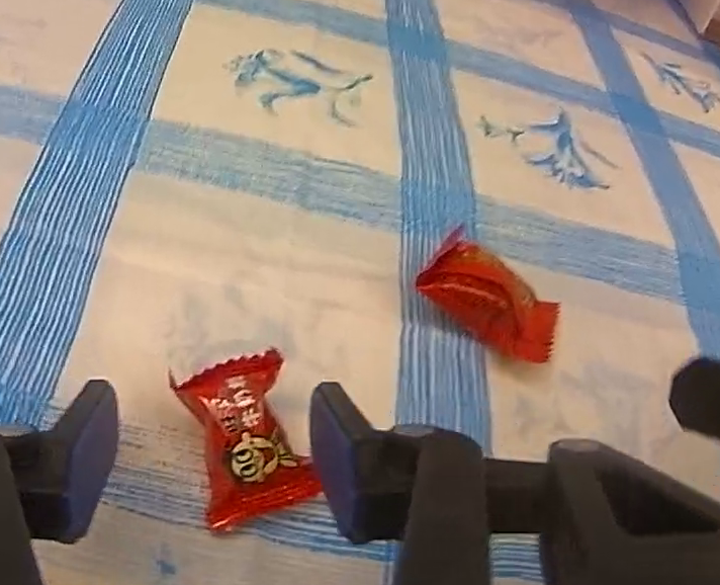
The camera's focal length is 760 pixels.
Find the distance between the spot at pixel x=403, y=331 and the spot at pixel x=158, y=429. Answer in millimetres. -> About 79 mm.
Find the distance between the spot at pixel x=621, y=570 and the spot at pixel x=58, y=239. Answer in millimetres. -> About 177 mm.
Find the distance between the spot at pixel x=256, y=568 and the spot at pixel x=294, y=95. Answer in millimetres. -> About 177 mm.
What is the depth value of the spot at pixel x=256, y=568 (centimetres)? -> About 16.3 cm.
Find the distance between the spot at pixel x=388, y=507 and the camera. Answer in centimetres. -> About 10.0 cm.
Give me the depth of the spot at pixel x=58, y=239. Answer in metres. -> About 0.200 m.
